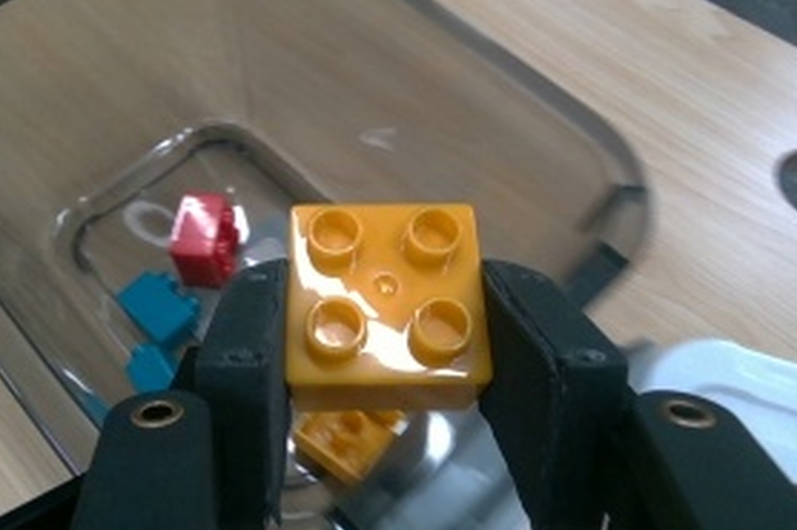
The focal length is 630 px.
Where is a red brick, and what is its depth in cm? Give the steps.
Location: (207, 236)
Opposite edges: (204, 193), (204, 285)
Span in the image = 285 - 193 = 92 px
Real span ~ 4.1 cm
Distance from the camera = focal length * real span / span in the image = 630 * 4.1 / 92 = 28.1 cm
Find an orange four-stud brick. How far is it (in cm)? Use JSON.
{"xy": [388, 307], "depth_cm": 9.8}
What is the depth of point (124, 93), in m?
0.303
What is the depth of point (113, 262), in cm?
30.3
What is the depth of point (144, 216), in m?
0.315
